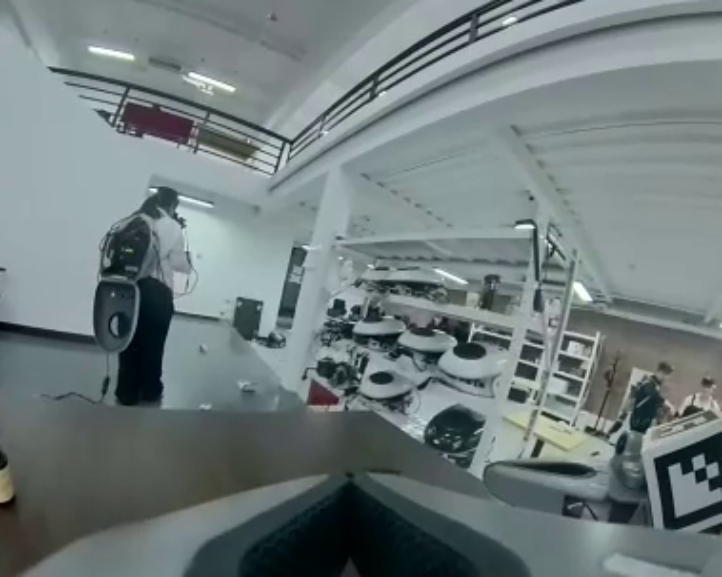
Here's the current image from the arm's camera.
what is the distance from camera to pixel (x=368, y=139) minus the distance to pixel (x=511, y=480)
about 7.6 feet
Pixel (x=589, y=240) is how far from the camera?
about 10.8 feet
Okay, pixel (x=601, y=200) versus pixel (x=471, y=457): which one's closer to the camera?
pixel (x=471, y=457)
